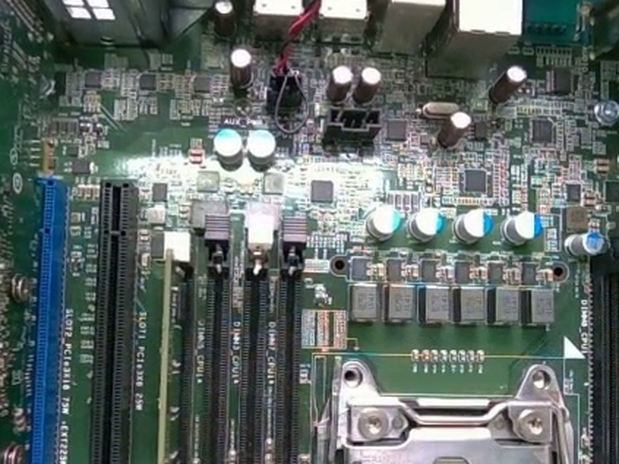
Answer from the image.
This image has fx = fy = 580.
As the crow flies, the cpu cover seen at (448, 419) to pixel (290, 211) is 7.5 centimetres.
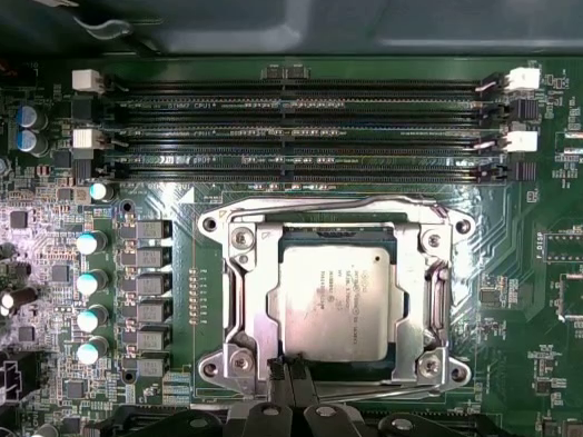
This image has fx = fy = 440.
As the crow flies, pixel (218, 112) to the lowered cpu cover seen at (252, 287) is 6.5 centimetres.
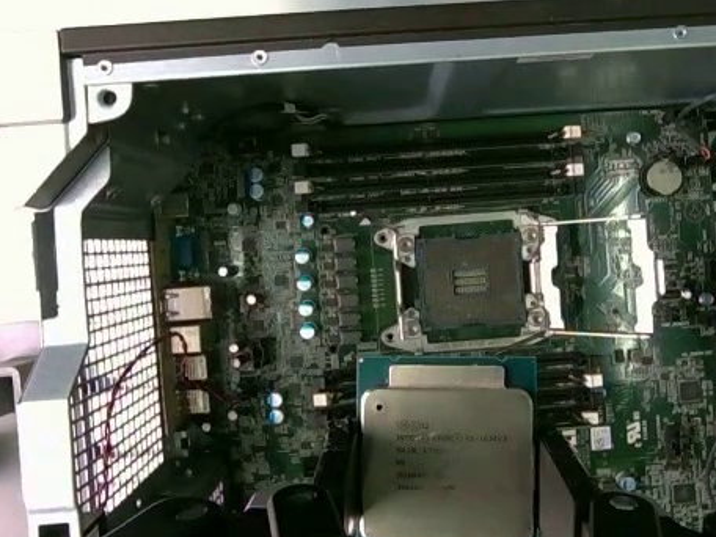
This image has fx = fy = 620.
As the crow flies, the cpu seen at (445, 463) to pixel (515, 30) is 13.4 centimetres.
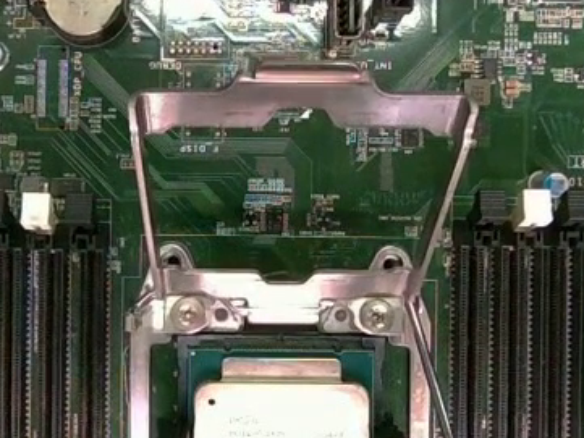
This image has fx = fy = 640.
As the crow flies, pixel (337, 160) to the cpu cover seen at (303, 94) is 1.9 centimetres.
